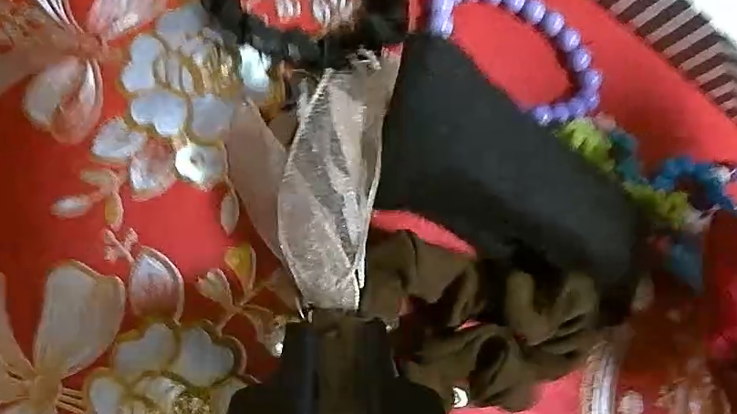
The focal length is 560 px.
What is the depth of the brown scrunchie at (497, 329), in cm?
15.6
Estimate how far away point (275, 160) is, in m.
0.137
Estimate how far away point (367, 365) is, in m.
0.105
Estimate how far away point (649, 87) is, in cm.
21.6
